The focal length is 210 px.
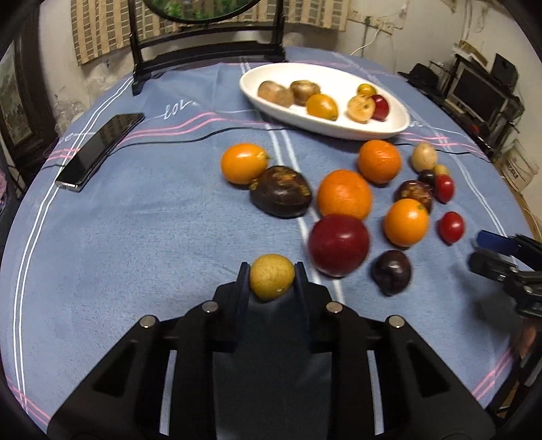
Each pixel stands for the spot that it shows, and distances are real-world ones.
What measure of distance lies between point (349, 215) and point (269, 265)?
0.057 meters

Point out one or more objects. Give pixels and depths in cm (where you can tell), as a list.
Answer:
- small yellow fruit (272, 276): 10.9 cm
- thin black cable (206, 136)
- white oval dish (396, 127)
- dark red plum (338, 244): 11.2 cm
- black phone (99, 150): 19.2 cm

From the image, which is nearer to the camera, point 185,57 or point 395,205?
point 395,205

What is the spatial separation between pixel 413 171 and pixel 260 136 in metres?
0.188

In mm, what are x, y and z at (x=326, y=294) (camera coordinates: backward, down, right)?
(-90, 37, 26)

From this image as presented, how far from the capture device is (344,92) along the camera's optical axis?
0.309 meters

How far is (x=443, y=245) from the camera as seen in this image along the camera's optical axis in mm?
149

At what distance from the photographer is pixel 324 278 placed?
0.134 m

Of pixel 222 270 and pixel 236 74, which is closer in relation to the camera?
pixel 222 270

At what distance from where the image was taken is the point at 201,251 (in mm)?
139

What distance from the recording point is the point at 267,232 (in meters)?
0.151

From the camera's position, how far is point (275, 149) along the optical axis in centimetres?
19.8

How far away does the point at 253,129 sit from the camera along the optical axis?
0.681ft

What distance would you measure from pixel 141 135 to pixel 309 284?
255 mm

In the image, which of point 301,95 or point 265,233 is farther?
point 301,95

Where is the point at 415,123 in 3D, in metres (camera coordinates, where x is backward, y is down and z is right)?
(-0.279, -0.164, 0.258)

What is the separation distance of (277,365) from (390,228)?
125 mm

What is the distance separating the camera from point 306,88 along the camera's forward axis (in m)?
0.235
